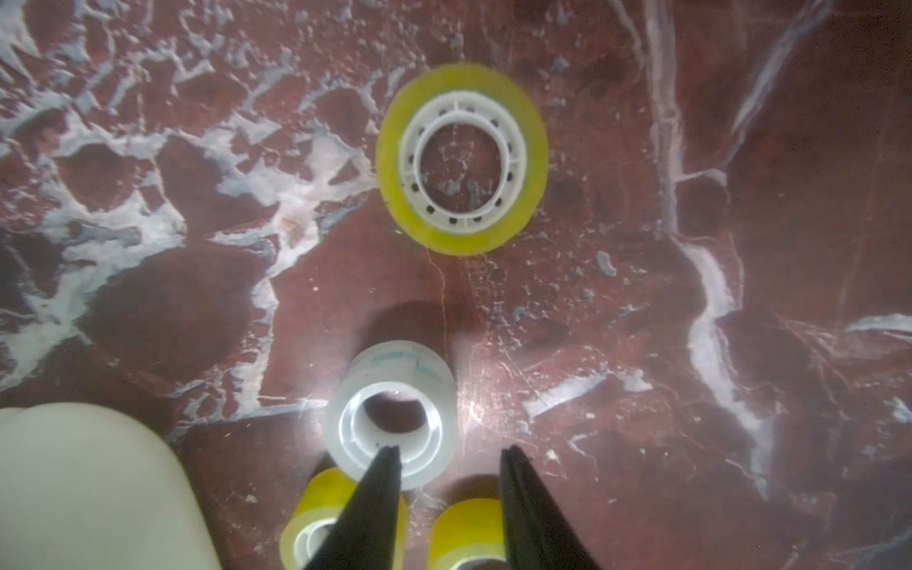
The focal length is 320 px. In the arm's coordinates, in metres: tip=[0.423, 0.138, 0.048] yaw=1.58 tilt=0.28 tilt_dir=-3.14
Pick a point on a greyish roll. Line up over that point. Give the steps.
Greyish roll: at (394, 365)
Going straight down, the gripper lands at: (450, 430)
Gap right in the picture ≈ -0.019 m
Gap up in the picture ≈ 0.021 m
Picture right, in the arm's axes = (cos(yaw), sin(yaw)) = (cos(1.58), sin(1.58)) = (-0.009, 1.000)
Picture up, in the arm's axes = (-sin(yaw), cos(yaw)) = (-1.000, -0.009)
Move = gap right · picture right + gap up · picture up = -0.019 · (-0.009, 1.000) + 0.021 · (-1.000, -0.009) = (-0.021, -0.019) m
New position = tip + move = (0.423, 0.138) + (-0.021, -0.019) = (0.402, 0.119) m
Distance to move = √((-0.021)² + (-0.019)²) = 0.028 m
Lined up before the move (within 0.02 m)? 0.028 ≥ 0.02, so no
